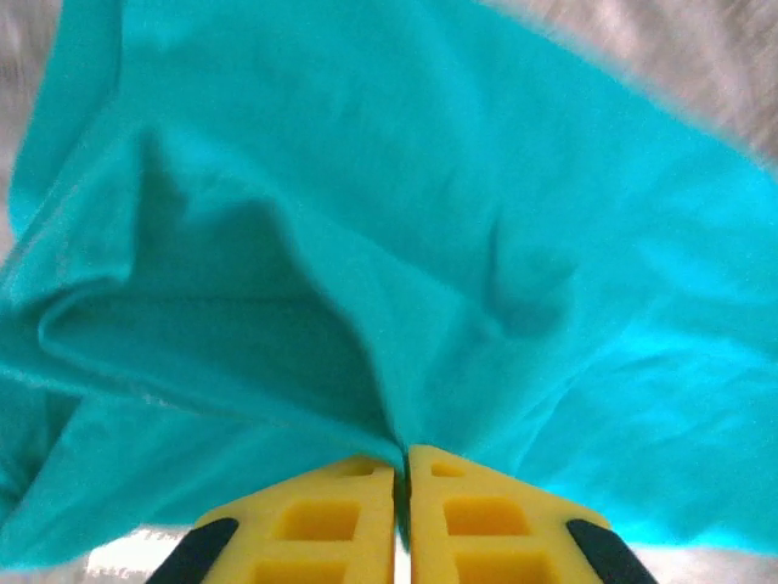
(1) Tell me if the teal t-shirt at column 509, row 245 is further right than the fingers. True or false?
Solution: True
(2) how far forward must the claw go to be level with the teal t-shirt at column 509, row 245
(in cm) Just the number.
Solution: 11
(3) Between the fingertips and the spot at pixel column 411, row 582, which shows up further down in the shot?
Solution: The spot at pixel column 411, row 582
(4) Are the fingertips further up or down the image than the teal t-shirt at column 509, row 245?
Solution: Down
